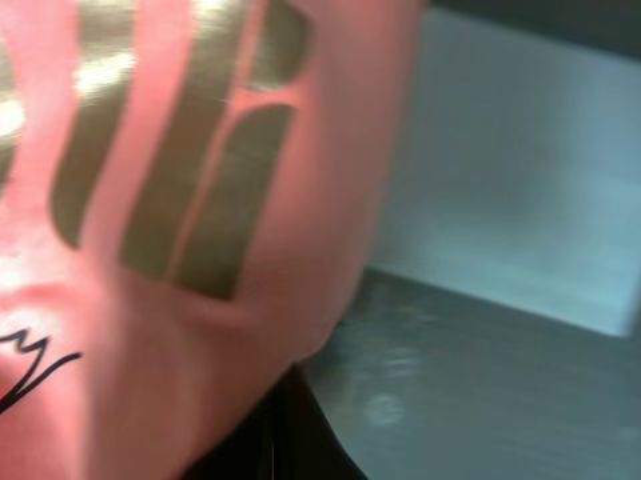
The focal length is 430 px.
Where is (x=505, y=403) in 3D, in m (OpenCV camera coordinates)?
(0.055, 0.049, 0.136)

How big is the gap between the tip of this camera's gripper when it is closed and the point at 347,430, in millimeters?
49

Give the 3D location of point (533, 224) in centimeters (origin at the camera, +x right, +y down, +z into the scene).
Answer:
(5.9, -0.4, 12.8)

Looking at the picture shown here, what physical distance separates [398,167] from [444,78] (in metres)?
0.027

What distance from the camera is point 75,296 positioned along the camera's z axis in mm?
114

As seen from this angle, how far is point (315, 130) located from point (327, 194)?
1.7 centimetres

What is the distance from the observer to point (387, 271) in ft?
0.418

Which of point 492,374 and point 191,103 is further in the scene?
point 492,374

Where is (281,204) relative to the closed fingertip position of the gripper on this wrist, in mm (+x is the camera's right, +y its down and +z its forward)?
(0, -44, 20)

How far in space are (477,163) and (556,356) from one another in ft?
0.203

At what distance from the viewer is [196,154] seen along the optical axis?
0.370ft

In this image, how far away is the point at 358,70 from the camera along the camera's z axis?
0.377 ft

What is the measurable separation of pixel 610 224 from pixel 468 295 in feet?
0.142

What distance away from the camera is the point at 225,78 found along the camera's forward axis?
11.1 cm

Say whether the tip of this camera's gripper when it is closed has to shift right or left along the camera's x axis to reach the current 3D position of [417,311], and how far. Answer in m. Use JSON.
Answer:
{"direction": "right", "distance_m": 0.038}

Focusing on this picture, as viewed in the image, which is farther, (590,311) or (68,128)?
(590,311)

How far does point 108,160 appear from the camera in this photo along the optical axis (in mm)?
112

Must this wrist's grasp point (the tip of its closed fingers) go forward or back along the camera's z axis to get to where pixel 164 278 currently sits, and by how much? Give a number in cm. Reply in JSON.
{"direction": "forward", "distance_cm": 2.2}

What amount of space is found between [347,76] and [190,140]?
1.76 inches

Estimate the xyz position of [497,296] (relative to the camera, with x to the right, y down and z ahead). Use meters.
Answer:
(0.050, 0.016, 0.131)

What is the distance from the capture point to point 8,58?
10.7cm

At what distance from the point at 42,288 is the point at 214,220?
0.172 feet

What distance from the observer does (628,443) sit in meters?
0.140

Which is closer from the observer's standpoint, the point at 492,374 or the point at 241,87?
the point at 241,87

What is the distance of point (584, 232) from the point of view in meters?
0.129
